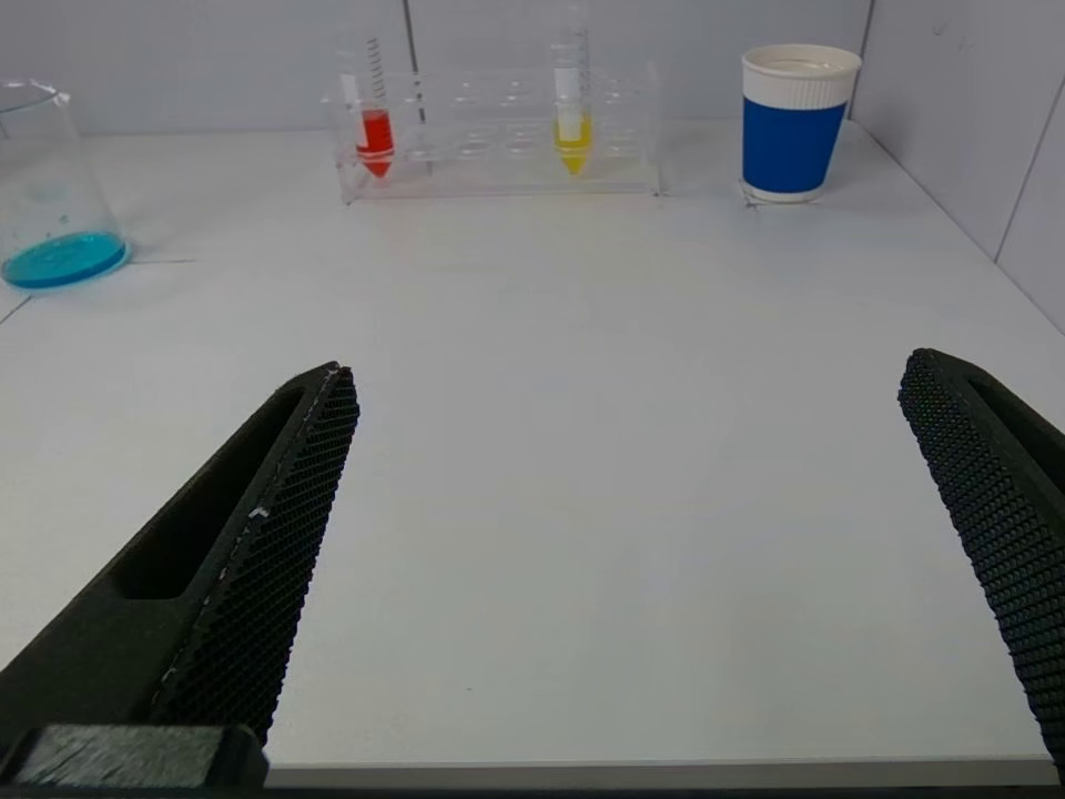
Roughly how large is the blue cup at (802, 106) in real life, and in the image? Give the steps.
Real span ≈ 10.9 cm
Opposite edges: (802, 44), (802, 201)
Span in the image = 201 − 44 = 157 px
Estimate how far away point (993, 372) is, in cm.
35.3
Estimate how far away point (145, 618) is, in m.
0.073
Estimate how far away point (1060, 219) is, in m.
0.378
